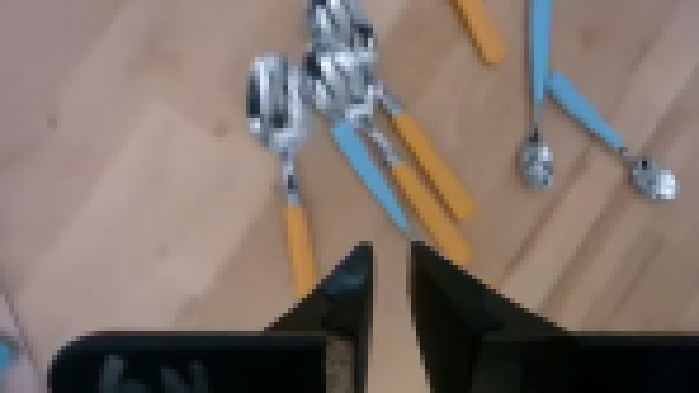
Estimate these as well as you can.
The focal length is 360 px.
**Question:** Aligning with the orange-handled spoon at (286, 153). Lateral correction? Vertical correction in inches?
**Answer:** Left: 2.2 in, up: 0.1 in.

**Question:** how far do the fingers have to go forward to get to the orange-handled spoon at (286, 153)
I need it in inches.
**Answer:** 5.6 in.

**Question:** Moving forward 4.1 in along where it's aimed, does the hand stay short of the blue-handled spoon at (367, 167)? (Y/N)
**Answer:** Y.

